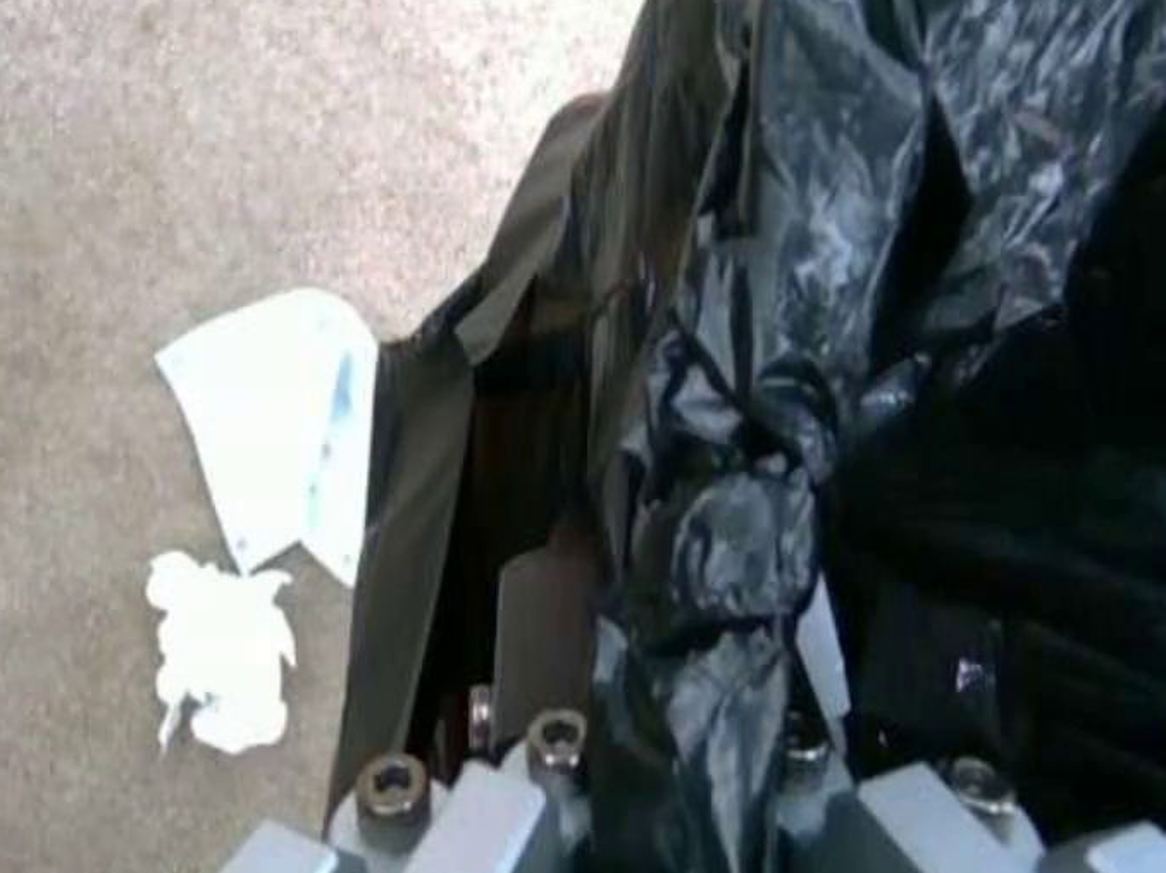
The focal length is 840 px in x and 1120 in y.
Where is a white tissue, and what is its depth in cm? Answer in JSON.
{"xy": [228, 632], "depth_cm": 37.8}
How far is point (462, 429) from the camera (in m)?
0.155
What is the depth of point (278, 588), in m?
0.402
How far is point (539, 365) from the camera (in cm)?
15.0
